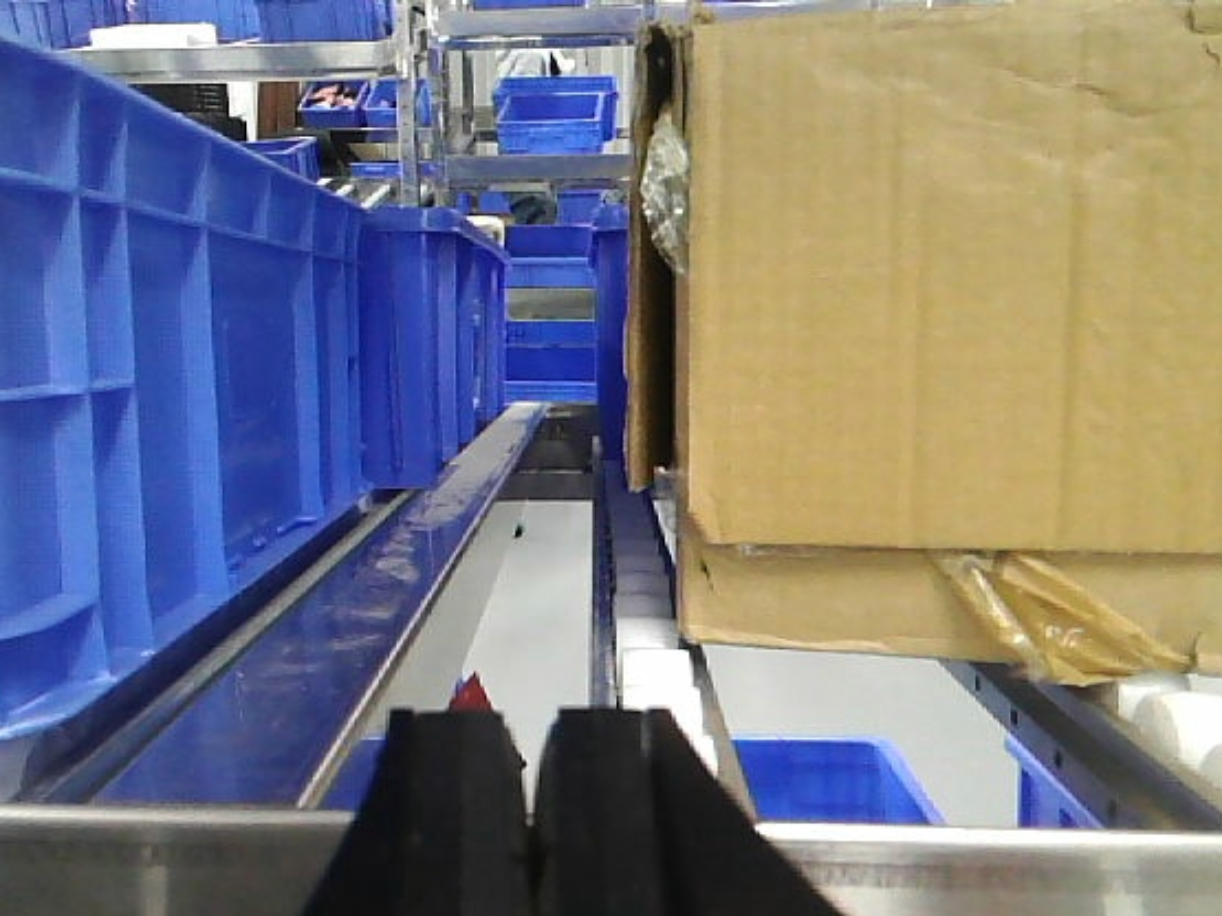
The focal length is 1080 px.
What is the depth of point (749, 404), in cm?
33.5
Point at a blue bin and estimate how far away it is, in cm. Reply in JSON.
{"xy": [95, 401], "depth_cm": 29.5}
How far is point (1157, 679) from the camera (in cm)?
33.7
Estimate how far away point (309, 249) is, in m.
0.498
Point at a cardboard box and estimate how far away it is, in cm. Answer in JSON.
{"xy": [941, 335], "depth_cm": 32.3}
